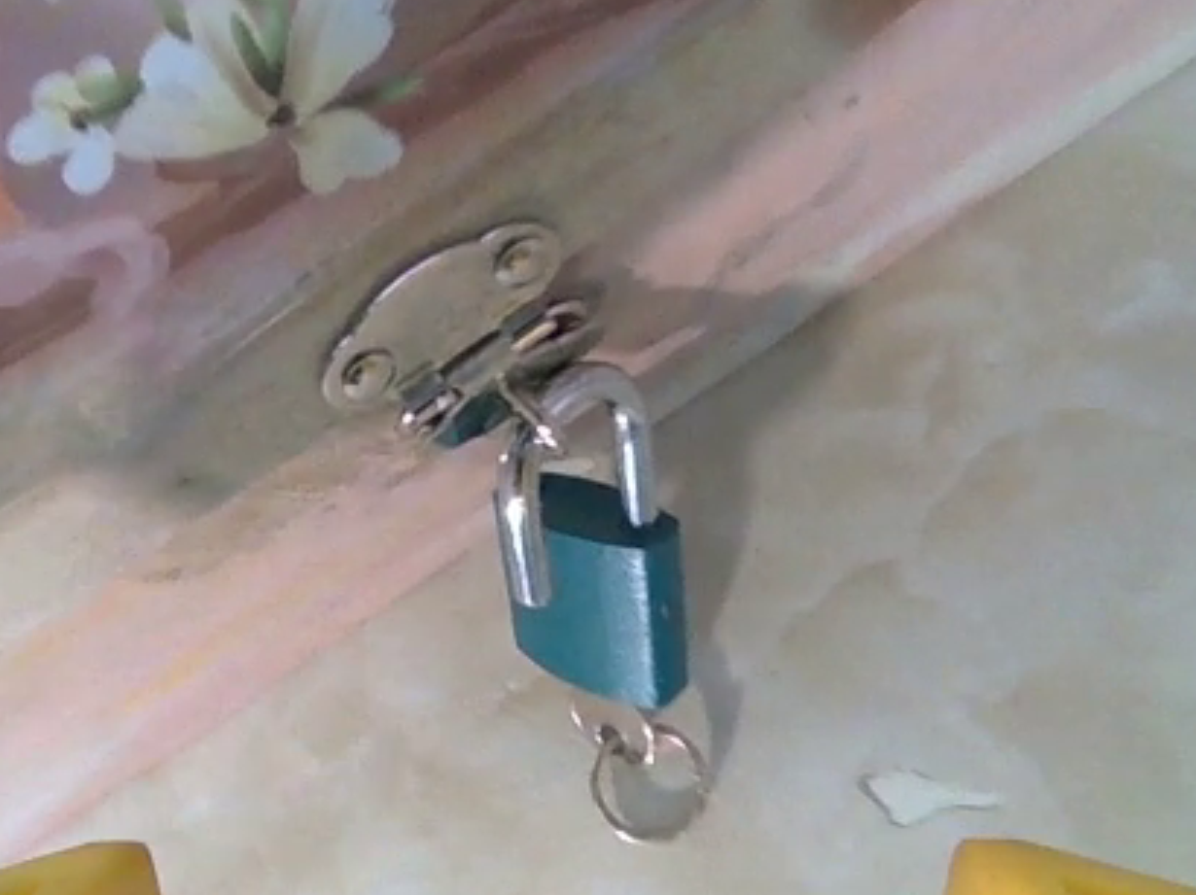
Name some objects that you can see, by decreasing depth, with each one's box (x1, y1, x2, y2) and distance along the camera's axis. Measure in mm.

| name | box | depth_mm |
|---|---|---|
| metal key ring | [589, 720, 709, 843] | 159 |
| teal padlock | [496, 364, 688, 714] | 135 |

